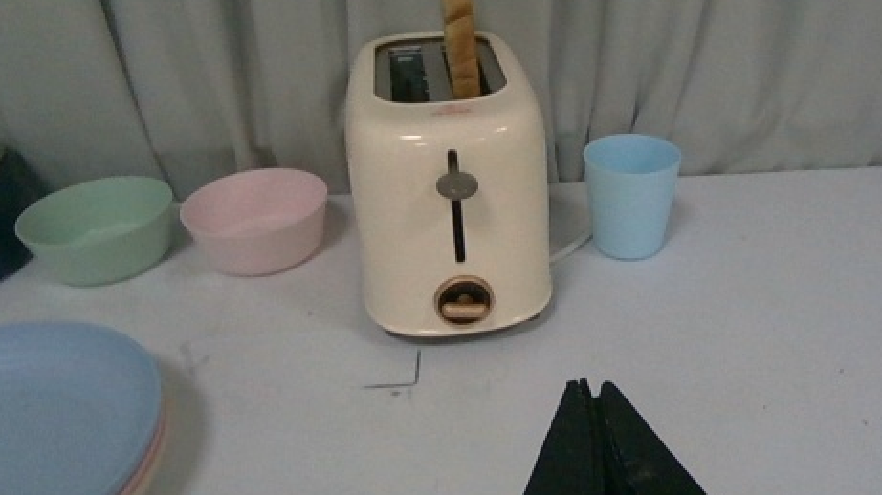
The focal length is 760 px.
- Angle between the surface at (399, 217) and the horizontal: 86 deg
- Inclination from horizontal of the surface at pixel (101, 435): 11 deg
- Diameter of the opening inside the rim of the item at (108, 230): 109 mm
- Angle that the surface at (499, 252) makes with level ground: 85 deg
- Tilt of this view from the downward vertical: 59 deg
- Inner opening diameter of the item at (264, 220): 112 mm
